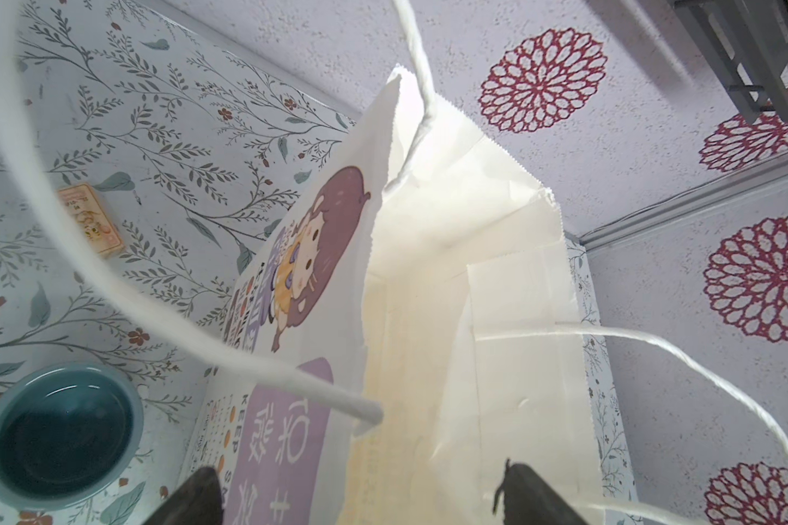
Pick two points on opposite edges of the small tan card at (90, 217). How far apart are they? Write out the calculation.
Physical span ≈ 6.1 cm
Opposite edges: (72, 186), (112, 253)
Span in pixels = √((112 - 72)² + (253 - 186)²) = 78 px
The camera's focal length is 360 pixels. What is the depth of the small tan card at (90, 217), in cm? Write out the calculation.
Distance = focal length × physical span / span in pixels = 360 × 6.1 / 78 = 28.2 cm
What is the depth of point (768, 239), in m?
0.645
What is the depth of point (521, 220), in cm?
21.4
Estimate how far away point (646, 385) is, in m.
0.750
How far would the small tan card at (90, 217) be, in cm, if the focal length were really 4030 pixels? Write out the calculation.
Distance = focal length × physical span / span in pixels = 4030 × 6.1 / 78 = 315.2 cm
